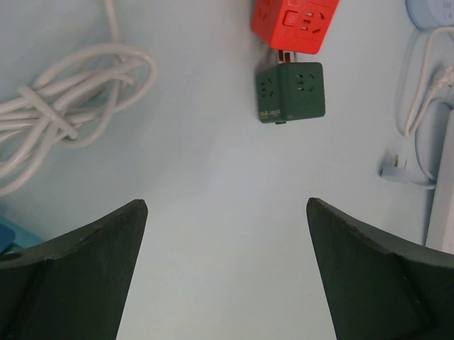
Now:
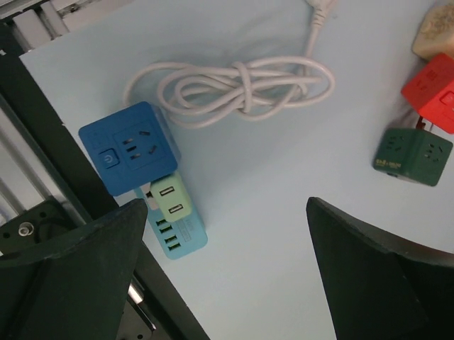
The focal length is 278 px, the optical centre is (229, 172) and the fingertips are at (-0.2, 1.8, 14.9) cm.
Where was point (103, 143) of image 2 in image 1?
out of view
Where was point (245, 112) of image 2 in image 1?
[73, 139]
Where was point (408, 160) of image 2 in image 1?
[285, 101]
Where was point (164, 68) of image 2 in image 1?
out of view
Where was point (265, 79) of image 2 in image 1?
[67, 92]
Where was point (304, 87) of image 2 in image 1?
[126, 77]
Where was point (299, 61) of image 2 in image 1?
[94, 52]
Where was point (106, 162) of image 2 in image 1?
out of view
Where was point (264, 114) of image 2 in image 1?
[95, 130]
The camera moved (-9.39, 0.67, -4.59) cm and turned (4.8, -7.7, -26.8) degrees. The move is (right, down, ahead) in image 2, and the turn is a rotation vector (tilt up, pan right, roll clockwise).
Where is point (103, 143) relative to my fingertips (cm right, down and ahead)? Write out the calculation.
Match in image 1: out of view, so can't triangulate
Estimated depth ≈ 20.6 cm
Right of the camera = (x - centre x) × depth / focal length = (103 - 229) × 20.6 / 278 = -9.3 cm
Down from the camera = (y - centre y) × depth / focal length = (143 - 172) × 20.6 / 278 = -2.1 cm
From the fingertips = (right, down, depth) - fingertips = (-9.3, -2.1, 20.6) - (-0.2, 1.8, 14.9) = (-9.1, -3.9, 5.7) cm
If I closed now, would that point be between the fingertips? no
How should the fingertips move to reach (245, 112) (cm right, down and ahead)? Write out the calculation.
Match in image 1: (73, 139)
Lens distortion: small
Without the rotation = (73, 139) rotated by (-4.8, 7.7, 26.8) degrees = (143, 109)
Disparity in x = 143 - 245 = -102 px
Pixels from centre = 143 - 229 = -86 px
Depth = (focal length × move right - pixels from centre × move ahead) / disparity = (278 × (-9.39) - (-86) × (-4.59)) / (-102) = (-2610.42 - 394.74) / (-102) = -3005.16 / (-102) = 29.5 cm
Right of the camera = (x - centre x) × depth / focal length = (245 - 229) × 29.5 / 278 = 1.7 cm
Down from the camera = (y - centre y) × depth / focal length = (112 - 172) × 29.5 / 278 = -6.4 cm
From the fingertips = (right, down, depth) - fingertips = (1.7, -6.4, 29.5) - (-0.2, 1.8, 14.9) = (1.9, -8.2, 14.6) cm
If I closed now, would that point be between the fingertips? no
